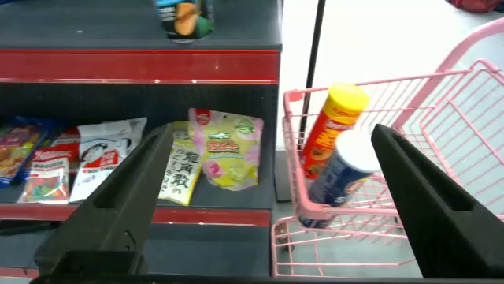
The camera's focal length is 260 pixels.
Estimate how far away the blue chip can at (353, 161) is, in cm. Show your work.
Actual span ≈ 12.2 cm
Edges: (329, 205), (369, 134)
Span in pixels = sqrt((369 - 329)^2 + (205 - 134)^2) = 81 px
Distance from the camera = focal length * actual span / span in pixels = 260 * 12.2 / 81 = 39.2 cm
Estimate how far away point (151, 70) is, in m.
0.33
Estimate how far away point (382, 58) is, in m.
2.21
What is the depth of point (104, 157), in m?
0.69
